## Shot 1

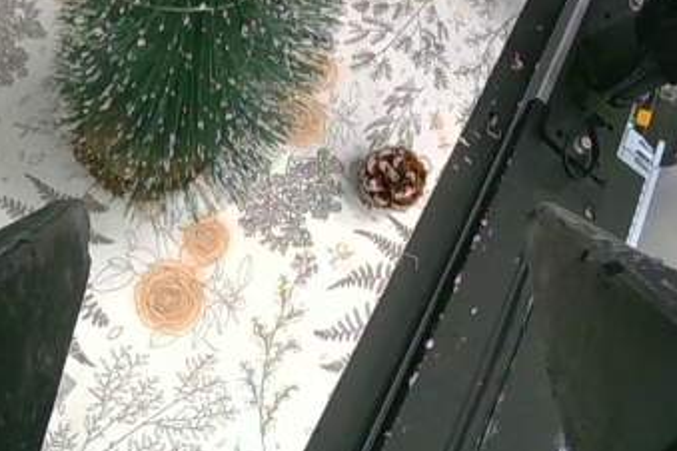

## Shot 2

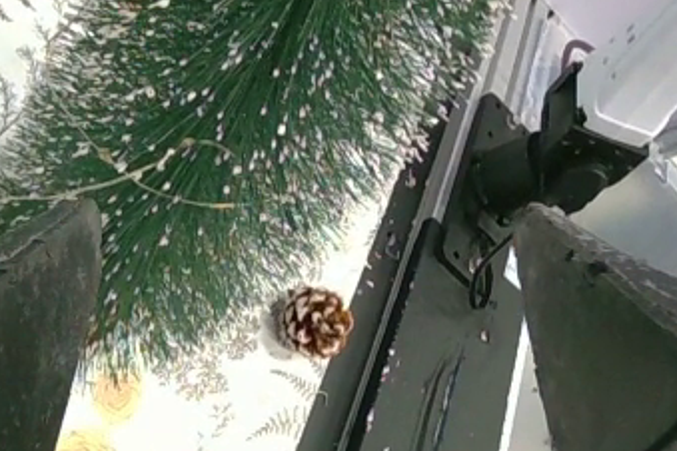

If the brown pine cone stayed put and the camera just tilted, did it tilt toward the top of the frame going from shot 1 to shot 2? yes
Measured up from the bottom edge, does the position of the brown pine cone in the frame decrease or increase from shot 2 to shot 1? increase
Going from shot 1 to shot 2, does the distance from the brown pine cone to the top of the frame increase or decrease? increase
